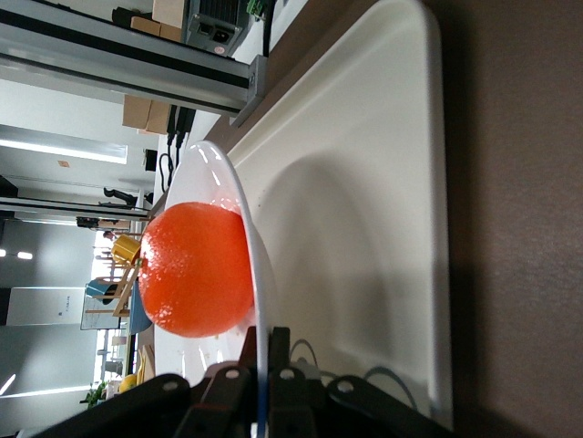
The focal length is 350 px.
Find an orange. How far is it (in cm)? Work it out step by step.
Pixel: (195, 273)
Edge pixels: (187, 202), (201, 336)
Size in pixels = sqrt((201 - 187)^2 + (336 - 202)^2) = 135 px
Real size: about 6.6 cm
Distance = focal length * real size / size in pixels = 350 * 6.6 / 135 = 17.1 cm
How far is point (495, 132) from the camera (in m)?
0.109
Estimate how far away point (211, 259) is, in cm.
16.1
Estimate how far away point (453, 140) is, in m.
0.124
